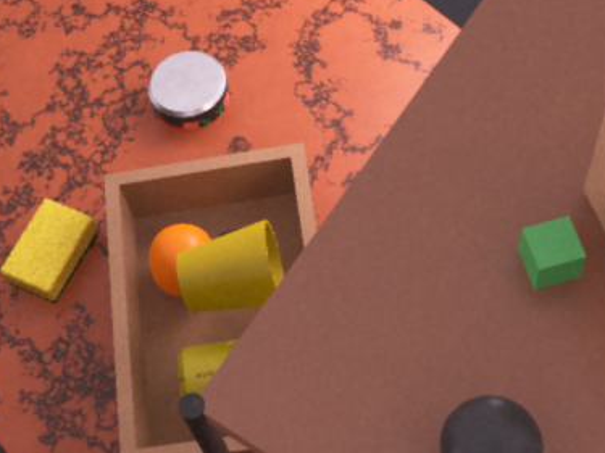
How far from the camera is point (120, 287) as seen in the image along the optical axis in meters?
1.069

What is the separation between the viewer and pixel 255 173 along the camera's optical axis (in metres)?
1.137

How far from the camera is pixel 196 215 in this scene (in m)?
1.181

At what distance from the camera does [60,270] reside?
1.134 m

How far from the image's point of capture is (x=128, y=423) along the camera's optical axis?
3.300ft

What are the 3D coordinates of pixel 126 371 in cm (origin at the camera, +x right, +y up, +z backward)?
(-16.0, -13.2, -102.9)

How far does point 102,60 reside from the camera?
4.222 ft

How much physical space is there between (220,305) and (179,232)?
0.098 metres

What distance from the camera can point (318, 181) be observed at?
1190 millimetres

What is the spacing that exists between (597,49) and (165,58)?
744 mm

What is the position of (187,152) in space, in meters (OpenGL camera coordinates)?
(-0.123, 0.079, -1.220)

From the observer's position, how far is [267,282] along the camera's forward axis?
3.325 ft

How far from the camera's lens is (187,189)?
3.764 feet

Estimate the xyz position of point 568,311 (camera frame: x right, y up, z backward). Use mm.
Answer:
(114, -37, -499)
